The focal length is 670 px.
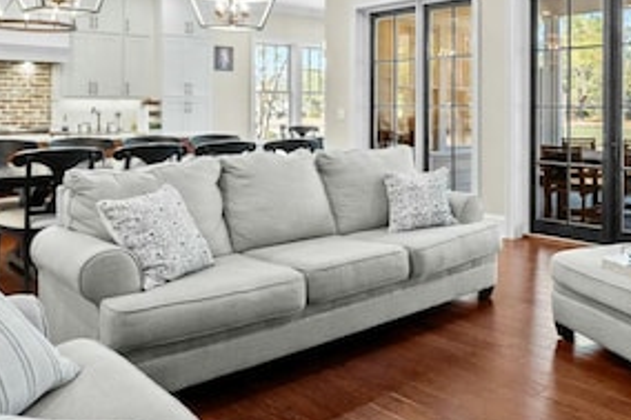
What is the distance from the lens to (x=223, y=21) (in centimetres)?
601

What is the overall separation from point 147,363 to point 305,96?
8.41 meters

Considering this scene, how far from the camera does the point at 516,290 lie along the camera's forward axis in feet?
13.6

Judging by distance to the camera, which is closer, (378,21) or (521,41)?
(521,41)

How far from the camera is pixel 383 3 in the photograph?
21.6ft

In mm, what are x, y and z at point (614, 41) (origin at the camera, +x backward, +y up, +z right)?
(-4715, 1295, 2309)

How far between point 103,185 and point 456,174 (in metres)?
3.78

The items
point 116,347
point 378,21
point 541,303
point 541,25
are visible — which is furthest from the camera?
point 378,21

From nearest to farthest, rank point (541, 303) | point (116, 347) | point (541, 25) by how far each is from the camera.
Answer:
point (116, 347), point (541, 303), point (541, 25)

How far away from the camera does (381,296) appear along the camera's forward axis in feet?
11.2

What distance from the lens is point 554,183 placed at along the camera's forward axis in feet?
17.7

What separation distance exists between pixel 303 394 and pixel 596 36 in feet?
11.9

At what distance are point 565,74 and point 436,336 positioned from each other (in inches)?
110

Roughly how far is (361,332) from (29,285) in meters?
2.30

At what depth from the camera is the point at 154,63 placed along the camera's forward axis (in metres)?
9.14

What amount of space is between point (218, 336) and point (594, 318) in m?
1.64

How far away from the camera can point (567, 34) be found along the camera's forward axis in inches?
199

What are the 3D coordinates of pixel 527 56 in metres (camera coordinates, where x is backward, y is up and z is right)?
(-5.33, 1.30, 1.80)

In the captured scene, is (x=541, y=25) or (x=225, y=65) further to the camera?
(x=225, y=65)

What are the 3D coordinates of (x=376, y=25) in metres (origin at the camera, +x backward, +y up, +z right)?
(-6.93, 1.97, 0.65)

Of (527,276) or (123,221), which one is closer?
(123,221)

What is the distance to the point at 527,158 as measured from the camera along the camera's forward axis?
5.51 metres

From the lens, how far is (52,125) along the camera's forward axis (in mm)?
8898
